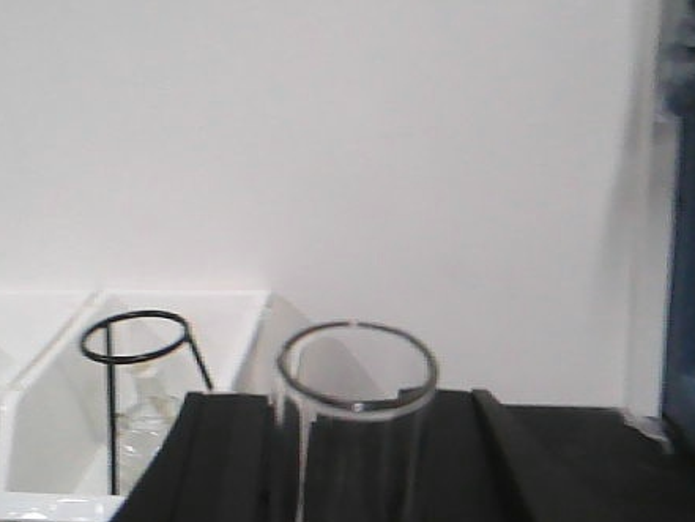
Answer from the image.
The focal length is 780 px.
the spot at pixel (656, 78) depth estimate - 0.592 meters
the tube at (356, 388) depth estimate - 0.102 meters
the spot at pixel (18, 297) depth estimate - 0.711 meters
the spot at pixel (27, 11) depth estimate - 0.620 meters
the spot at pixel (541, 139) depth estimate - 0.626 meters
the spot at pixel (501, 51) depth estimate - 0.604 meters
